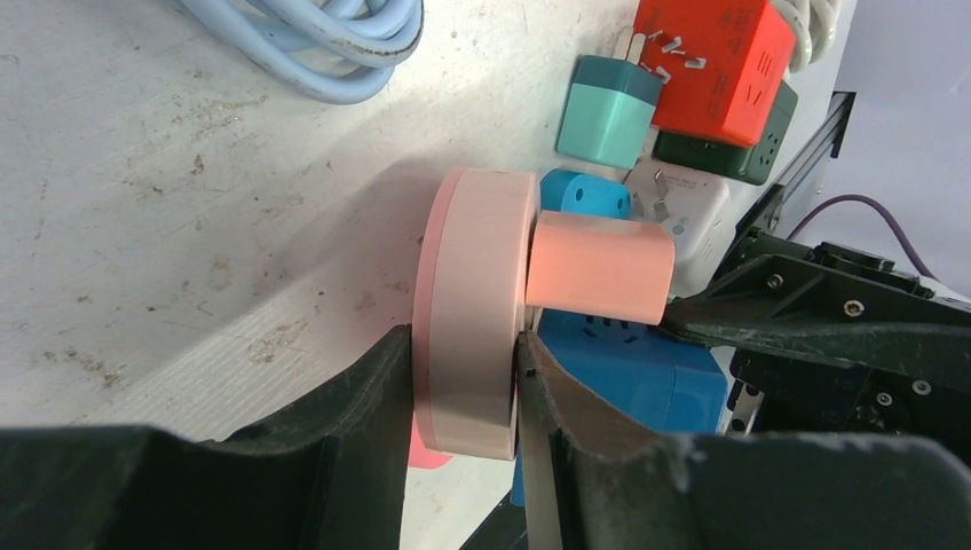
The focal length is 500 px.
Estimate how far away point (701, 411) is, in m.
0.156
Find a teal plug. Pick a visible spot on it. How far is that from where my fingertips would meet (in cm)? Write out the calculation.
Where the fingertips would meet: pixel (465, 337), depth ≈ 14.9 cm
Teal plug: pixel (615, 91), depth ≈ 21.4 cm
Forward = object depth - fingertip depth = 21.4 - 14.9 = 6.5 cm
Right of the fingertips ≈ 6.3 cm
Down from the fingertips ≈ -9.9 cm
Straight-line distance = √(forward² + right² + down²) = √(6.5² + 6.3² + (-9.9)²) = 13.4 cm
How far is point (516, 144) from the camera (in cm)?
21.8
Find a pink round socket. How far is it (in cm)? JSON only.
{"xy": [443, 199], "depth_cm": 14.4}
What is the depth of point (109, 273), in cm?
12.6
